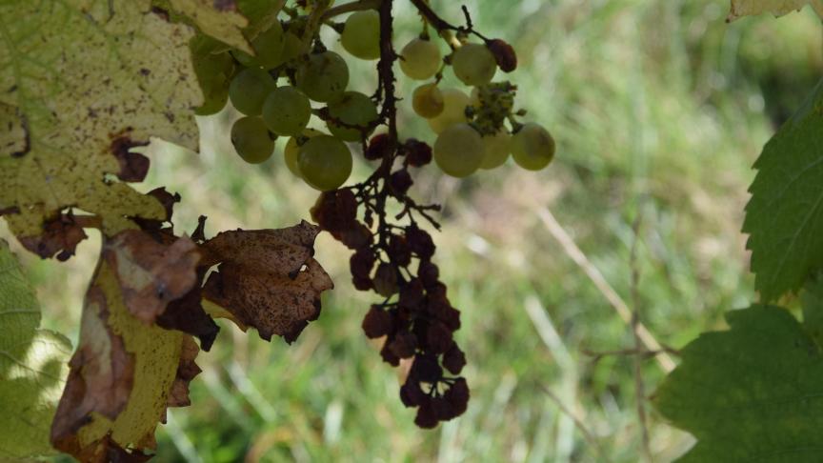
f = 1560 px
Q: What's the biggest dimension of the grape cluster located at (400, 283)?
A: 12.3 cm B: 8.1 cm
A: B
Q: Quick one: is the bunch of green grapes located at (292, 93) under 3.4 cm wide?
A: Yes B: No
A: B
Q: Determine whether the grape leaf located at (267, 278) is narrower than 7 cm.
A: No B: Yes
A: B
